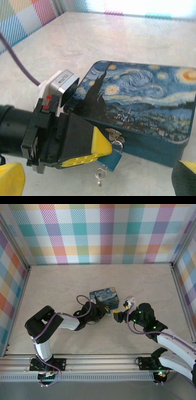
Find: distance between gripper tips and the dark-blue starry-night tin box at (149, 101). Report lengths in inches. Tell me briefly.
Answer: roughly 6 inches
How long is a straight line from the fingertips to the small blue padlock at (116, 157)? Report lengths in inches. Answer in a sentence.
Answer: The small blue padlock at (116, 157) is 5 inches away.
